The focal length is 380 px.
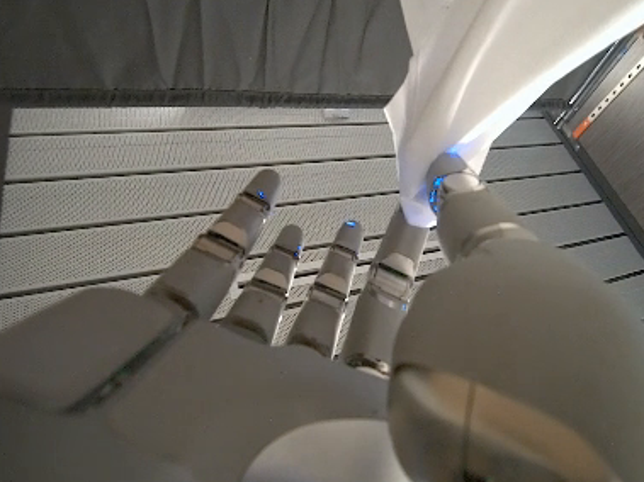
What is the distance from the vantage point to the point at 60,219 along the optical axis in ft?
4.33

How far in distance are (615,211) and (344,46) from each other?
199.8 centimetres

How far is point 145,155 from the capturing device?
1.51 m

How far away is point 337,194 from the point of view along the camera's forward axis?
1.59 meters

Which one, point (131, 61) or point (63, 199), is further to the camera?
point (63, 199)

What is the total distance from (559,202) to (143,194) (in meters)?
1.95

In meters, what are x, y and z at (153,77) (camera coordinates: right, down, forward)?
(-0.255, -0.233, 0.630)

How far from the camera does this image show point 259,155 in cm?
161.5

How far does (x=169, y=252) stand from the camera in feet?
4.33

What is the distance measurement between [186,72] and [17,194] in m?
1.04

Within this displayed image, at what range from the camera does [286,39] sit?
63.0 centimetres

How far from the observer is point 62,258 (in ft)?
4.10

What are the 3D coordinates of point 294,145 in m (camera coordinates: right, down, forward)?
(-0.108, -0.379, 1.678)

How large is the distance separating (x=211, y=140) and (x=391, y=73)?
105.9cm

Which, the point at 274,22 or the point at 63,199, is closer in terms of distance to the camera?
the point at 274,22

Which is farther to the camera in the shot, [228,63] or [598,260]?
[598,260]

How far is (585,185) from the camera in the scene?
2.01m

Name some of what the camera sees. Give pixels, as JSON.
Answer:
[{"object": "tissue", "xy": [524, 22]}]
